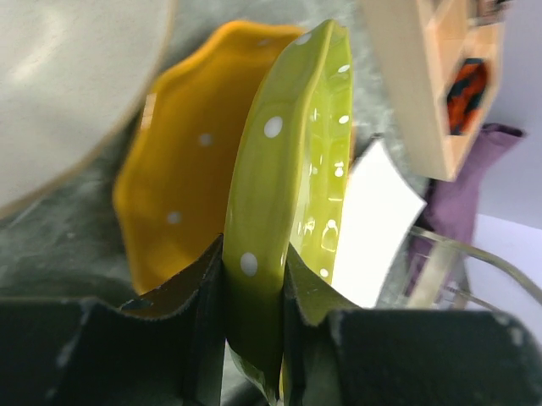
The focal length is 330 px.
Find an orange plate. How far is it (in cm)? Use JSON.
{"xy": [172, 186], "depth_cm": 17.8}
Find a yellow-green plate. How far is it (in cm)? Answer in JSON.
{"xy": [289, 181], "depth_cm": 10.1}
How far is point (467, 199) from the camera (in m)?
0.61
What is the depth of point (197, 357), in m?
0.08
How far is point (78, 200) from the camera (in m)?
0.16
